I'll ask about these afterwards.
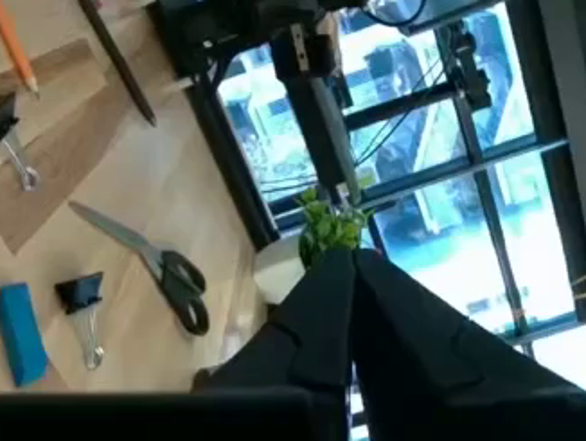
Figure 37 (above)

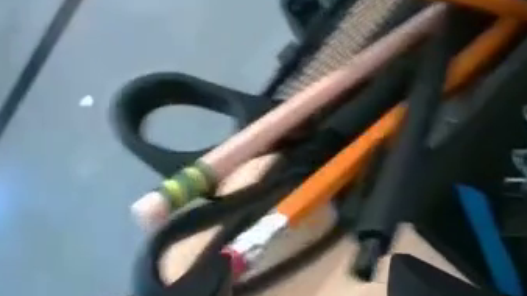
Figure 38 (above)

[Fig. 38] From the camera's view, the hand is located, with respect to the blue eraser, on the left.
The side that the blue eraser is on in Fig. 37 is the left.
